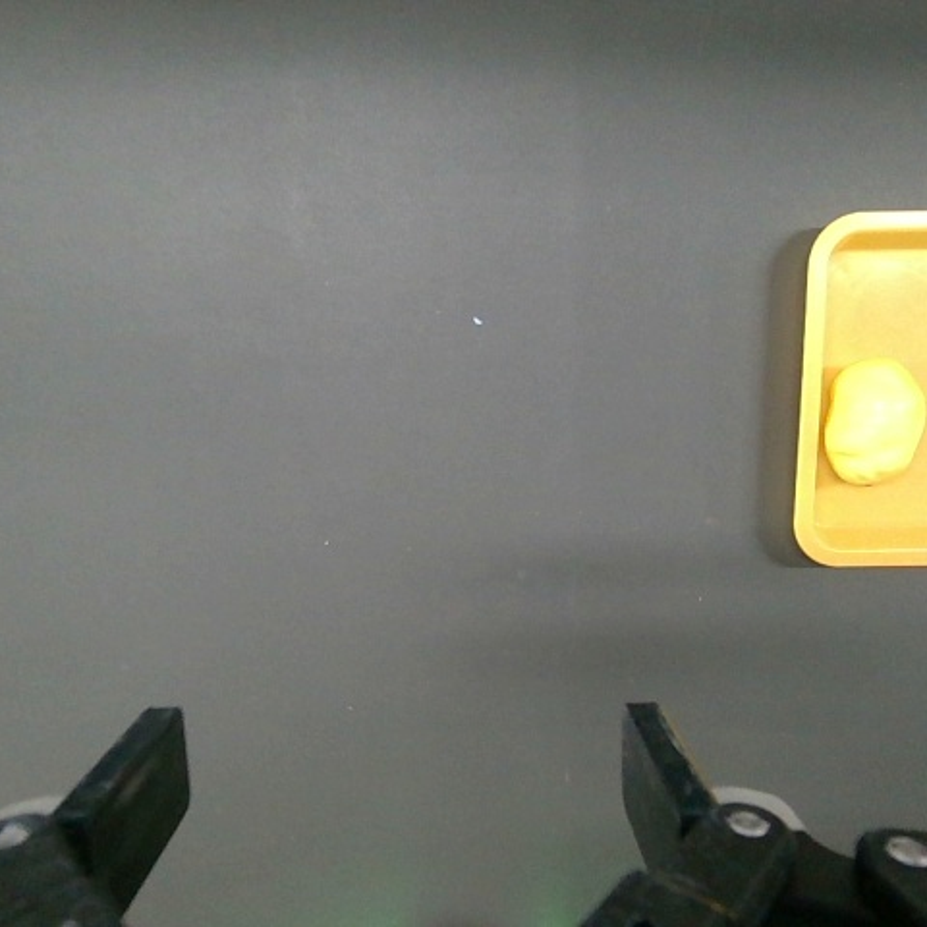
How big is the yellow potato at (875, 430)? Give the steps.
Physical size ≈ 9.0 cm
Opposite edges: (875, 358), (875, 481)
Size in the image = 481 - 358 = 123 px
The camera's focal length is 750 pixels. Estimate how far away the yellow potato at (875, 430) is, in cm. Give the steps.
Distance = focal length · physical size / size in the image = 750 · 9.0 / 123 = 54.9 cm
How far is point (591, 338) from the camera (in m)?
0.578
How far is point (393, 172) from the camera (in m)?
0.562
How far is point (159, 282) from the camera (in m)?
0.580
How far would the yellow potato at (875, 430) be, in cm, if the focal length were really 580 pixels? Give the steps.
Distance = focal length · physical size / size in the image = 580 · 9.0 / 123 = 42.4 cm
